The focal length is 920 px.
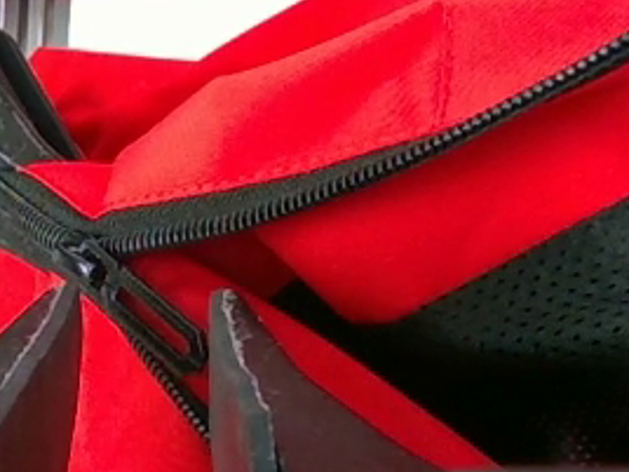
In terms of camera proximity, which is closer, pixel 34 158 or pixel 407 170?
pixel 407 170

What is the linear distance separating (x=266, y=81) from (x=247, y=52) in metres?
0.17

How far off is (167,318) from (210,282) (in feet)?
0.04

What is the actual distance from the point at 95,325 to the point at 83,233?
1.8 centimetres

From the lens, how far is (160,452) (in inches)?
6.59

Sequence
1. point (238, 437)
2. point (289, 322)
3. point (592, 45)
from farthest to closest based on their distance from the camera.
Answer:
point (289, 322) > point (592, 45) > point (238, 437)

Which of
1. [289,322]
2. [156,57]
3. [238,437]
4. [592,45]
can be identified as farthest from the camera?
[156,57]

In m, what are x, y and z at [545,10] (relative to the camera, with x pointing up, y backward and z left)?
(0.035, -0.145, -0.035)

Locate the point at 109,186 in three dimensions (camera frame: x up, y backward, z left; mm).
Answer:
(9, -168, 38)

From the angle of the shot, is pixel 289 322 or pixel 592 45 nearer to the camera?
pixel 592 45

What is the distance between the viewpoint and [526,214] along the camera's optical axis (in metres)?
0.16

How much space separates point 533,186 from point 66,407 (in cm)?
8.5

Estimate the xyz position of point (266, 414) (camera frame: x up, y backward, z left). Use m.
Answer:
(-0.018, -0.094, 0.005)

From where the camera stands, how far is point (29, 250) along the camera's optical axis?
0.18 metres

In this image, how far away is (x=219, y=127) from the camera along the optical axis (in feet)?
0.51

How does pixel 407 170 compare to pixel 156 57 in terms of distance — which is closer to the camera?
pixel 407 170

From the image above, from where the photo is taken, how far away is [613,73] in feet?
0.48

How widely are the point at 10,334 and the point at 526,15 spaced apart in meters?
0.09

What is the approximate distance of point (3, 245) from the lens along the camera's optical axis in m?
0.19

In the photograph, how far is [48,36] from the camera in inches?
15.66

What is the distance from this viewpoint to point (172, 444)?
166 millimetres

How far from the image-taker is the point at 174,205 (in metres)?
0.16

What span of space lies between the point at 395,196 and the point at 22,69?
0.11 meters
